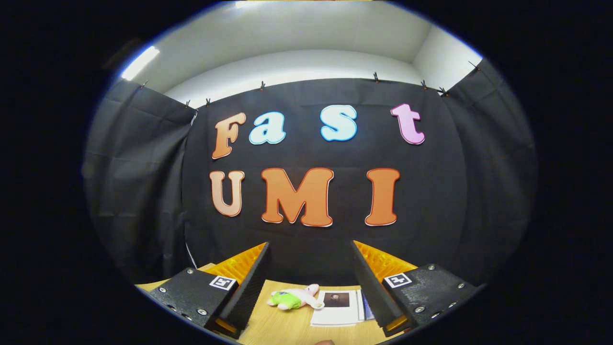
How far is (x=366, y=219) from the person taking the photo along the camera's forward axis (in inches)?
27.87

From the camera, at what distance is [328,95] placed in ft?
2.858

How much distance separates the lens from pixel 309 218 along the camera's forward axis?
74.9 cm

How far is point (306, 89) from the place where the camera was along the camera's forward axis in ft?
2.968

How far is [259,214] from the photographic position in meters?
0.796

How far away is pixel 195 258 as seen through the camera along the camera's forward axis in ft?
2.664

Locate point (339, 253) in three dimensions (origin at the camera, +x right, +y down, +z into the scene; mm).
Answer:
(144, 425, 694)

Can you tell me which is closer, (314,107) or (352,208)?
(352,208)

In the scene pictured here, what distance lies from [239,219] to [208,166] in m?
0.469

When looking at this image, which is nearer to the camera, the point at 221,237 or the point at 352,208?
the point at 352,208

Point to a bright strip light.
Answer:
[140, 62]

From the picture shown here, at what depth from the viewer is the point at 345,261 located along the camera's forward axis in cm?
68.0

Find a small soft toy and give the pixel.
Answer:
(294,298)

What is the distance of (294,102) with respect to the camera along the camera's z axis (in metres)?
0.893

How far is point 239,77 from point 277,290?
195.5cm

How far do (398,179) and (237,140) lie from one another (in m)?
0.977

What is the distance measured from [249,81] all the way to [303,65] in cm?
52.0

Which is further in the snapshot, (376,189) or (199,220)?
(199,220)

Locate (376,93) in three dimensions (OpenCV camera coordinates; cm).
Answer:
(43.7, -64.9, 83.5)
